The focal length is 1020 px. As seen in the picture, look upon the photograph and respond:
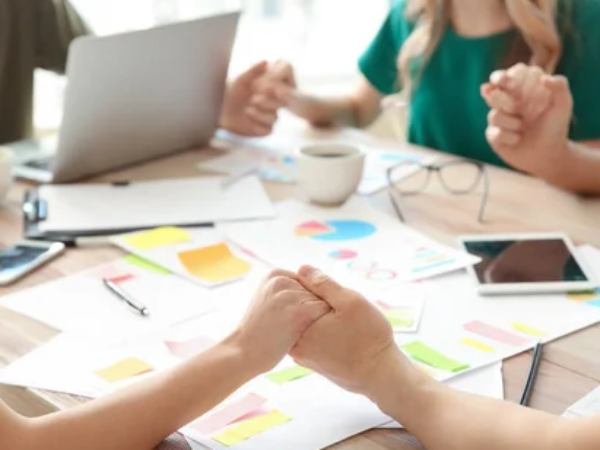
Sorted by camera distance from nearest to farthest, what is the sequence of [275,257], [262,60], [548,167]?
[275,257], [548,167], [262,60]

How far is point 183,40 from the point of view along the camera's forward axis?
1.62 metres

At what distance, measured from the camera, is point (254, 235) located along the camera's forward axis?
1394 millimetres

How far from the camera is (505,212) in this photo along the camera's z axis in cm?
149

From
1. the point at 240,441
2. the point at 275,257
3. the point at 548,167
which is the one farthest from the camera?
the point at 548,167

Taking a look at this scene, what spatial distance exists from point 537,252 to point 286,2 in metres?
1.60

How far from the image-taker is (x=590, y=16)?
5.96ft

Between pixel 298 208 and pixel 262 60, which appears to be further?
pixel 262 60

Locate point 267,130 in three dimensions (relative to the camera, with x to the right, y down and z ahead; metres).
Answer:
(-0.06, -0.17, 1.81)

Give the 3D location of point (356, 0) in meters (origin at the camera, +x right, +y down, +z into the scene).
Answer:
(0.16, -0.63, 2.87)

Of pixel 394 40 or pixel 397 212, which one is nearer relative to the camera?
pixel 397 212

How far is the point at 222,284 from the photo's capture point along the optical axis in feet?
4.09

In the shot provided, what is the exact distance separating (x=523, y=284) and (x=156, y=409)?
503 mm

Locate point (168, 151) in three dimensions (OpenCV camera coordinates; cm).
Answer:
(-22, -13, 174)

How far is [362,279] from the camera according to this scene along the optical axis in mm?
1258

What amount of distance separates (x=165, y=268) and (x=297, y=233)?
21 centimetres

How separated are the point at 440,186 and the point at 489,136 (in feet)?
0.35

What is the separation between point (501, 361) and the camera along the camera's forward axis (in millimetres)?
1051

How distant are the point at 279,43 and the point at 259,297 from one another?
1.88 metres

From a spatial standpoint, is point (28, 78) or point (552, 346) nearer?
point (552, 346)

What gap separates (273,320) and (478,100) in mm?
1065

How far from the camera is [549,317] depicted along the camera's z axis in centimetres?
115

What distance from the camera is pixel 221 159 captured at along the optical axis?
1.72 metres
